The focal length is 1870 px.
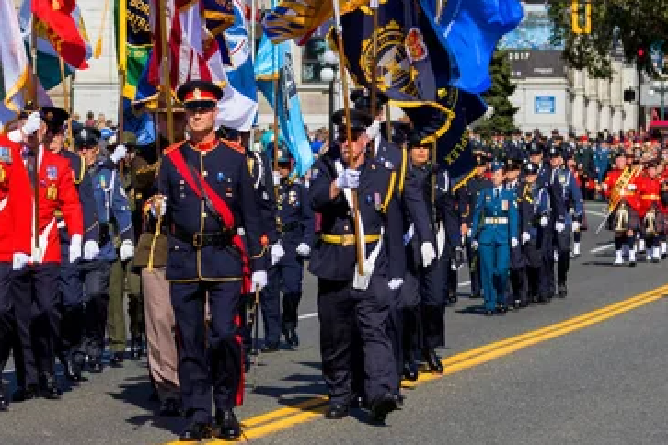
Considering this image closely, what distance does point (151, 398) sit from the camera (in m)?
12.5

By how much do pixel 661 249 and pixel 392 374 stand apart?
21.7 m

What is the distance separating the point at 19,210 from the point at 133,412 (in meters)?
1.48

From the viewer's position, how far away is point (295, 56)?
238 ft

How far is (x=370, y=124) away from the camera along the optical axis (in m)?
11.7

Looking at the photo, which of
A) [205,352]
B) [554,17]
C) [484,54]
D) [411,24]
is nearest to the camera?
[205,352]

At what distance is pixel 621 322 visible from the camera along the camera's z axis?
1906cm

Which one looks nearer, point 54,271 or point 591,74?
point 54,271

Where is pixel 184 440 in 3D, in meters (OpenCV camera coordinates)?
(-0.83, 1.21, 10.39)

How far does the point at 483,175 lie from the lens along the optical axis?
23681 millimetres

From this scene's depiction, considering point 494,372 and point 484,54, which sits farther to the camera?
point 484,54

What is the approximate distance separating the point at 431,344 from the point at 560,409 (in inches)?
92.2

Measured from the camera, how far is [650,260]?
31494 millimetres

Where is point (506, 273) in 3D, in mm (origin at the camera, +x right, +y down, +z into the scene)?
(1908, 558, 20677)

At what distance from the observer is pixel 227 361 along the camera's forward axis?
10.4 meters

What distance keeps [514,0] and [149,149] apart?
801 cm

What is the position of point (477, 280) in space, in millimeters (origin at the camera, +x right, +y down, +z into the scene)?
(1773, 716, 23146)

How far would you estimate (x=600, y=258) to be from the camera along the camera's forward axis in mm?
32296

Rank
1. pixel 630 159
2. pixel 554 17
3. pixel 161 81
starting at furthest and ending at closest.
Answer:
1. pixel 554 17
2. pixel 630 159
3. pixel 161 81

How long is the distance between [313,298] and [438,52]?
7.03 m

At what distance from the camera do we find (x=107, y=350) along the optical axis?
15.9 m

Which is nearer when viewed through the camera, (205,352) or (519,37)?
(205,352)

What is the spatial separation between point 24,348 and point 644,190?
1989 centimetres
